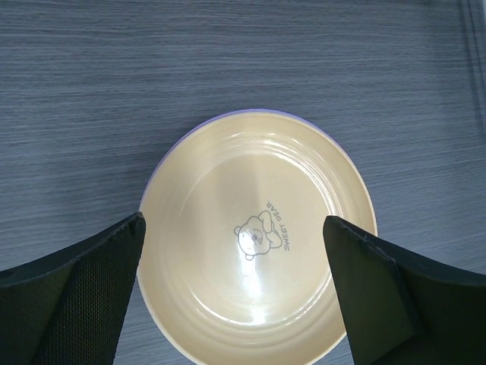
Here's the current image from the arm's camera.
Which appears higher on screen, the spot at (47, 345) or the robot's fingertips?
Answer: The robot's fingertips.
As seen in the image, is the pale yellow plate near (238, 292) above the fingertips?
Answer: No.
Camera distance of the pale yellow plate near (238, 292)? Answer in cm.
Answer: 23.9 cm.
